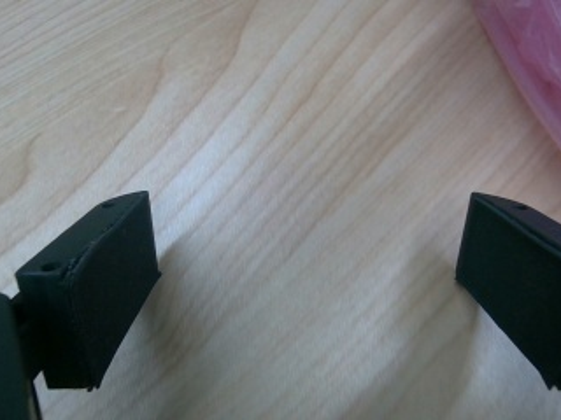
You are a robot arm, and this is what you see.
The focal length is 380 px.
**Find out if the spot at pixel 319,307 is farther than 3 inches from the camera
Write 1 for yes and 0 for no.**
1

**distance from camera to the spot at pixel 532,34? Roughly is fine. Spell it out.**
five inches

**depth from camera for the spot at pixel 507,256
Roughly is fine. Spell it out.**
three inches

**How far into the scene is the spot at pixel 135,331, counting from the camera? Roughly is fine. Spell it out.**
four inches

